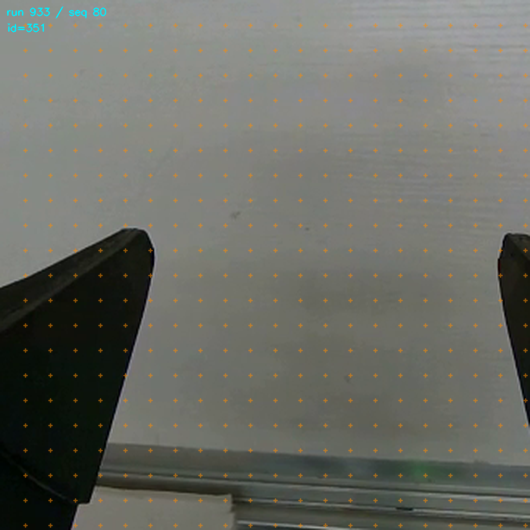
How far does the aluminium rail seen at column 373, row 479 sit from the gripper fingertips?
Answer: 245 mm.
